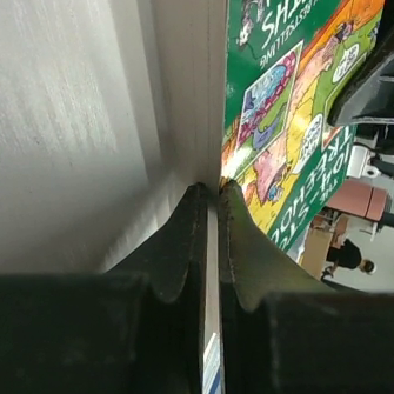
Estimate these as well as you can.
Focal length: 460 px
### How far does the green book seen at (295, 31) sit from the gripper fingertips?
58 millimetres

